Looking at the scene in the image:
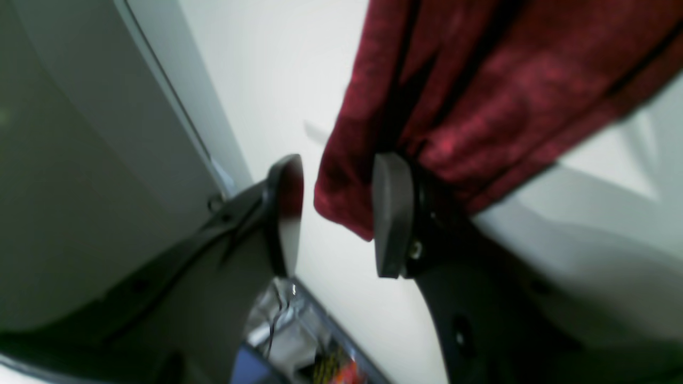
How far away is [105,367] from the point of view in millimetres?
40
